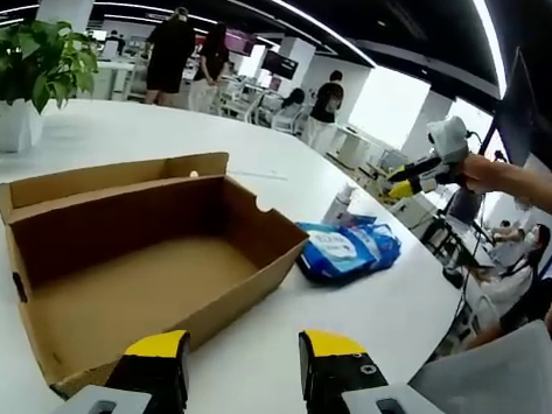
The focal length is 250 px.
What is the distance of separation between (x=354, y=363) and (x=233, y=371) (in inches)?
6.80

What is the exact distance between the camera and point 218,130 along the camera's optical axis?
0.888 m

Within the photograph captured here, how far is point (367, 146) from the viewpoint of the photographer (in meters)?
4.725

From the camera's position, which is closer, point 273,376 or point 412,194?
point 273,376

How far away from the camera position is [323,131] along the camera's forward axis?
397.6 centimetres

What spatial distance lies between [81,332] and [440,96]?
19.386 ft

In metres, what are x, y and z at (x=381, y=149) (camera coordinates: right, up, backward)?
(2.219, 1.214, -4.763)

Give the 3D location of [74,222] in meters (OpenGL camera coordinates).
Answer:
(-0.196, -0.011, -0.181)

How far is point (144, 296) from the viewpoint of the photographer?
0.732 feet

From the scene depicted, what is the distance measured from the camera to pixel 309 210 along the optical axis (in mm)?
582

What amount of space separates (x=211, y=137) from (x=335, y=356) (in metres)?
0.796

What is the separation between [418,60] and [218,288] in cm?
521.7

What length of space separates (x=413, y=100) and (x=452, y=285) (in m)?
5.268

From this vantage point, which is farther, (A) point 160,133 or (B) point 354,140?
(B) point 354,140

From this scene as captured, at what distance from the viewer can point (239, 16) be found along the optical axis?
5224mm

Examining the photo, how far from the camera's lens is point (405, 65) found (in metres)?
4.317

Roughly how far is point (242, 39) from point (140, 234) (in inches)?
140.36

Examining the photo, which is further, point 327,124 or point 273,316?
point 327,124

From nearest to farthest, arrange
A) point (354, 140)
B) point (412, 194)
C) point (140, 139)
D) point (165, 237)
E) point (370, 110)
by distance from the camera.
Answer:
point (165, 237), point (412, 194), point (140, 139), point (354, 140), point (370, 110)

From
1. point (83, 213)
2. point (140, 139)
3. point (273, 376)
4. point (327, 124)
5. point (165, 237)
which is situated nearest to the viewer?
point (83, 213)

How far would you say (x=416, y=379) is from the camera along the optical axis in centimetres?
26.7

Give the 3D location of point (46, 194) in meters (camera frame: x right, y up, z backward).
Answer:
(-0.326, 0.027, -0.238)

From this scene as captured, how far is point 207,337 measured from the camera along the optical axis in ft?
0.693
